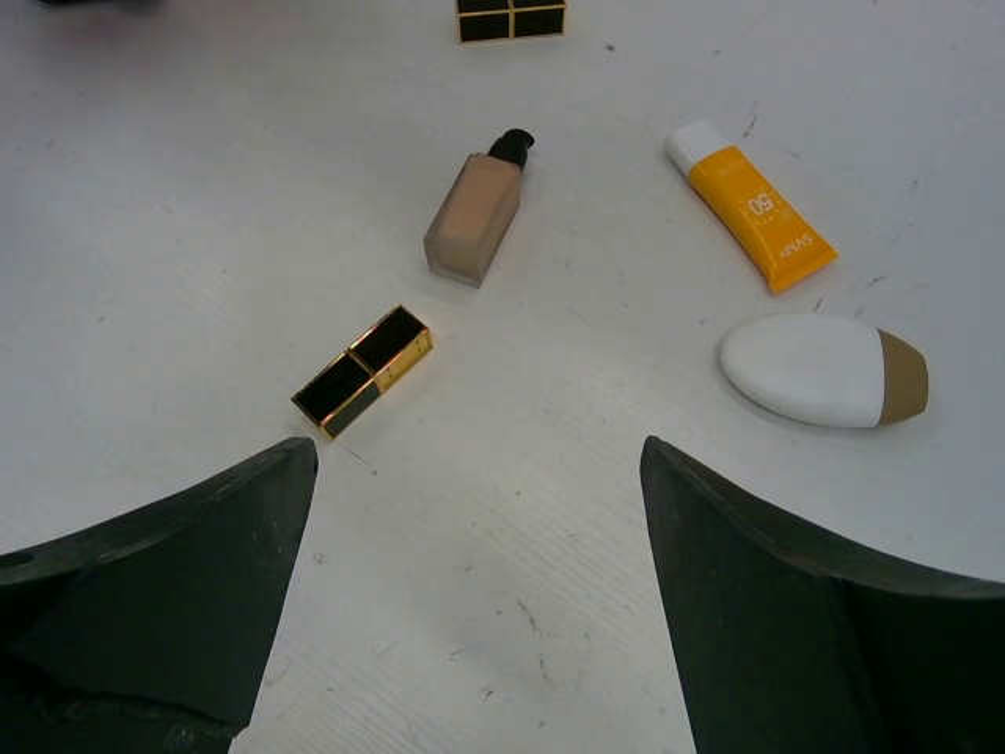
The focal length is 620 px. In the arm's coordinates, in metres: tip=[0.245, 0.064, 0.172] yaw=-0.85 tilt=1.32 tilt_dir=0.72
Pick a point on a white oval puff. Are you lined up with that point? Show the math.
White oval puff: at (817, 371)
Where the gripper would land if it went straight down: (487, 560)
Error right in the image ≈ 0.163 m
Error up in the image ≈ 0.087 m
Image right, in the arm's axes = (cos(yaw), sin(yaw)) = (cos(-0.85), sin(-0.85)) = (0.660, -0.751)
Image up, in the arm's axes = (-sin(yaw), cos(yaw)) = (0.751, 0.660)
Move = error right · image right + error up · image up = 0.163 · (0.660, -0.751) + 0.087 · (0.751, 0.660) = (0.173, -0.065) m
New position = tip + move = (0.245, 0.064) + (0.173, -0.065) = (0.418, -0.001) m
Length of the move = √(0.173² + (-0.065)²) = 0.185 m
Lined up (within 0.02 m)? 0.185 ≥ 0.02, so no
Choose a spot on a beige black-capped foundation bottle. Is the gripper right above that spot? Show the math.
Beige black-capped foundation bottle: at (476, 214)
Where the gripper would land if it went straight down: (487, 560)
Error right in the image ≈ -0.008 m
Error up in the image ≈ 0.176 m
Image right, in the arm's axes = (cos(yaw), sin(yaw)) = (cos(-0.85), sin(-0.85)) = (0.660, -0.751)
Image up, in the arm's axes = (-sin(yaw), cos(yaw)) = (0.751, 0.660)
Move = error right · image right + error up · image up = -0.008 · (0.660, -0.751) + 0.176 · (0.751, 0.660) = (0.127, 0.122) m
New position = tip + move = (0.245, 0.064) + (0.127, 0.122) = (0.372, 0.186) m
Length of the move = √(0.127² + 0.122²) = 0.176 m
Lined up (within 0.02 m)? 0.176 ≥ 0.02, so no
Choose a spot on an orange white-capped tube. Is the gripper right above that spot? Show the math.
Orange white-capped tube: at (752, 208)
Where the gripper would land if it went straight down: (487, 560)
Error right in the image ≈ 0.148 m
Error up in the image ≈ 0.191 m
Image right, in the arm's axes = (cos(yaw), sin(yaw)) = (cos(-0.85), sin(-0.85)) = (0.660, -0.751)
Image up, in the arm's axes = (-sin(yaw), cos(yaw)) = (0.751, 0.660)
Move = error right · image right + error up · image up = 0.148 · (0.660, -0.751) + 0.191 · (0.751, 0.660) = (0.241, 0.015) m
New position = tip + move = (0.245, 0.064) + (0.241, 0.015) = (0.486, 0.079) m
Length of the move = √(0.241² + 0.015²) = 0.241 m
Lined up (within 0.02 m)? 0.241 ≥ 0.02, so no
